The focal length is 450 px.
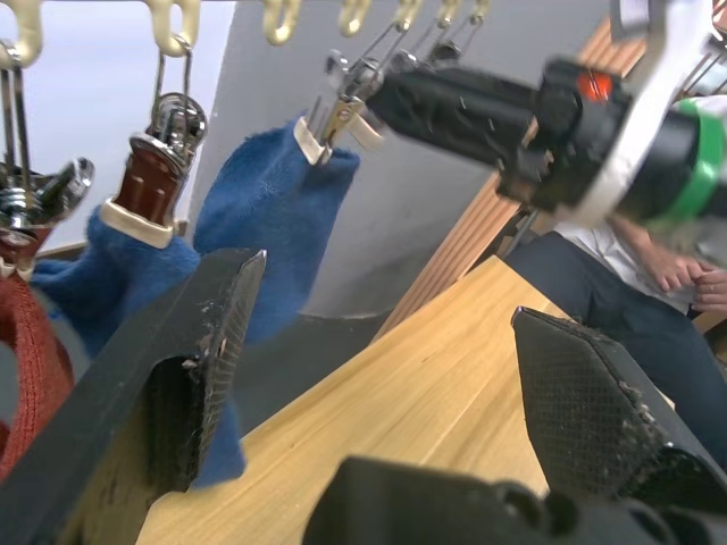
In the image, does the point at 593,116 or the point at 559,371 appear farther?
the point at 593,116

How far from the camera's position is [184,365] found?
0.06 meters

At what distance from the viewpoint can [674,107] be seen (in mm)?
181

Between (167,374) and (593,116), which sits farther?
(593,116)

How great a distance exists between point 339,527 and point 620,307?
105.5 centimetres

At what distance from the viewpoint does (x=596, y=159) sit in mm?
178

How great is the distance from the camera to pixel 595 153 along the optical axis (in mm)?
177

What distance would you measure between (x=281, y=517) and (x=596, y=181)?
0.24 m

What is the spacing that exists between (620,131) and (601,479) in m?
0.15

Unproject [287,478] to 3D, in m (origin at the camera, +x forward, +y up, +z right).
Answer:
(0.277, -0.127, -0.045)

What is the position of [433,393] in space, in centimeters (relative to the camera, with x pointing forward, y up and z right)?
(37.5, -10.1, 6.1)

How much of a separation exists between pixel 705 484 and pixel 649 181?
0.509ft

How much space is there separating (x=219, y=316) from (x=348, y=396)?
285 millimetres

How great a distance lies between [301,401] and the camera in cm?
32.4

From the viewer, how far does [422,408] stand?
0.36 metres

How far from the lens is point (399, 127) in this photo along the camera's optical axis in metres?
0.19

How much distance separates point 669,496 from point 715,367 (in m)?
1.11

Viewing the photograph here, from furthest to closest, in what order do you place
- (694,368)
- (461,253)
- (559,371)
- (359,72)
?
1. (694,368)
2. (461,253)
3. (359,72)
4. (559,371)

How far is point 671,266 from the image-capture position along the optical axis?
0.88m

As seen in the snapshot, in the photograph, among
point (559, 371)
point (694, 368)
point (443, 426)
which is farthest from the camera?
point (694, 368)

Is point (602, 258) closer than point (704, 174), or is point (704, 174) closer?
point (704, 174)

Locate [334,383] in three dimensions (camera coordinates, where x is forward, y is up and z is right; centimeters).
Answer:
(34.5, -8.5, -2.0)

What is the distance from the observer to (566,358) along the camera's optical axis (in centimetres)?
8.5
